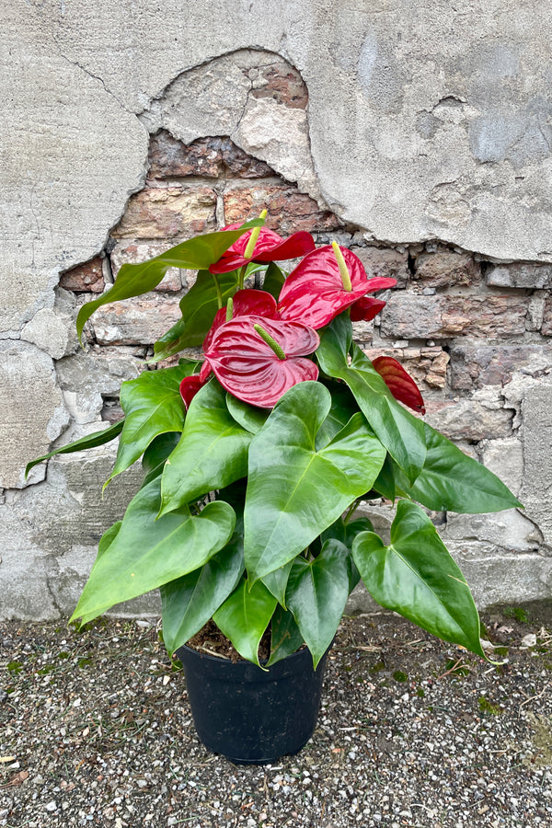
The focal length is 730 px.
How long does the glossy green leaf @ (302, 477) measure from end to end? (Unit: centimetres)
Around 20.0 cm
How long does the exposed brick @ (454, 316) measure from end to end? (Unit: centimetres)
Around 23.3 cm
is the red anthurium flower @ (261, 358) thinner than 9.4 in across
Yes
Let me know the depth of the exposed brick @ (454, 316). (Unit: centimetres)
Around 119.1 cm
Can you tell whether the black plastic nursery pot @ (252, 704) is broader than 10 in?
No
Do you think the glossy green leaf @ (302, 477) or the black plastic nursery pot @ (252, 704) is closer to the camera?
The glossy green leaf
